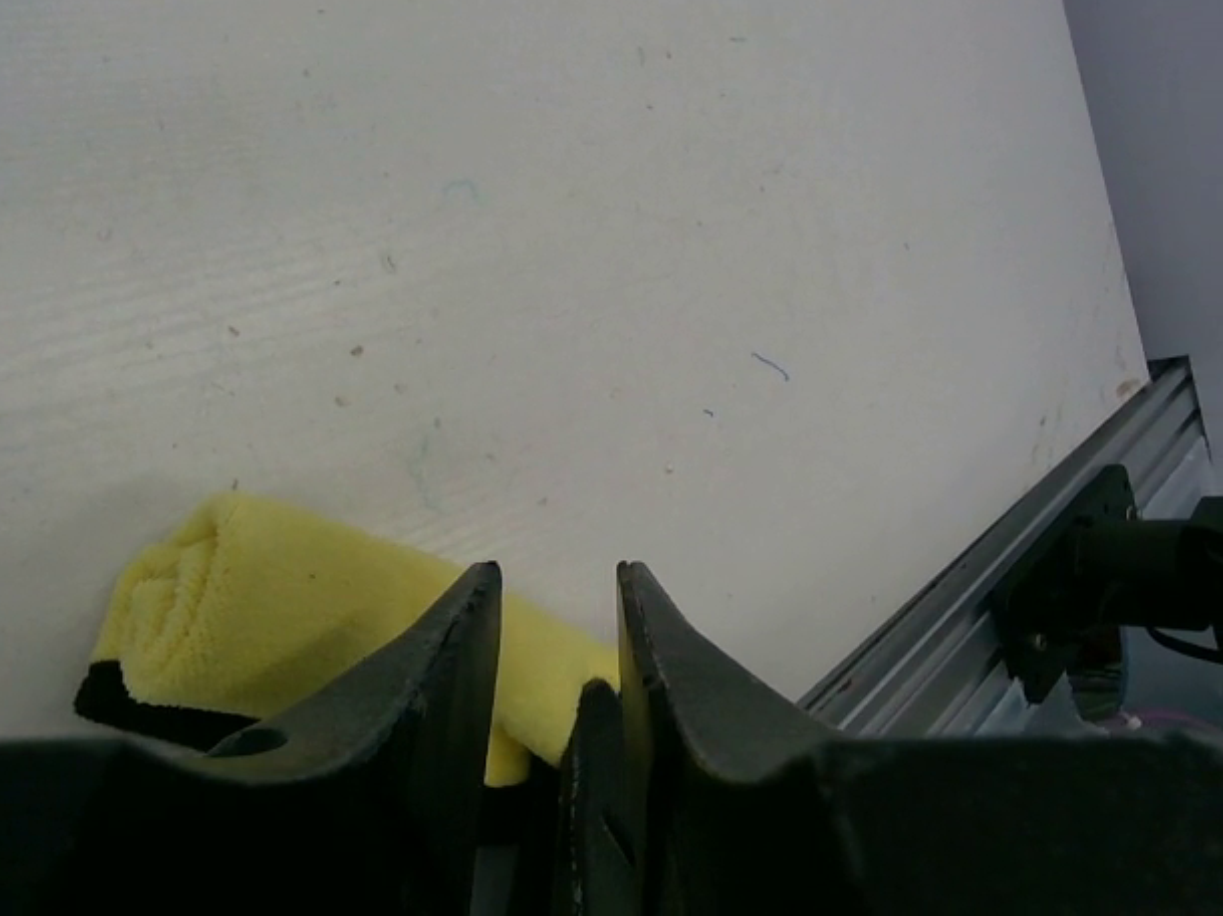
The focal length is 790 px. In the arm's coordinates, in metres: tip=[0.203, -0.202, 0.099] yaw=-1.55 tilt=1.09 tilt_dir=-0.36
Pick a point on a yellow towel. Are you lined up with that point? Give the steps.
Yellow towel: pixel (235, 615)
Spot straight below the gripper: (381, 558)
Gap right in the picture ≈ -0.049 m
Gap up in the picture ≈ -0.009 m
Picture right, in the arm's axes = (cos(yaw), sin(yaw)) = (cos(-1.55), sin(-1.55)) = (0.021, -1.000)
Picture up, in the arm's axes = (-sin(yaw), cos(yaw)) = (1.000, 0.021)
Move = gap right × picture right + gap up × picture up = -0.049 × (0.021, -1.000) + (-0.009) × (1.000, 0.021) = (-0.010, 0.049) m
Target = tip + move = (0.203, -0.202) + (-0.010, 0.049) = (0.193, -0.153) m
Distance to move = √((-0.010)² + 0.049²) = 0.050 m
Lined up (within 0.02 m)? 0.050 ≥ 0.02, so no
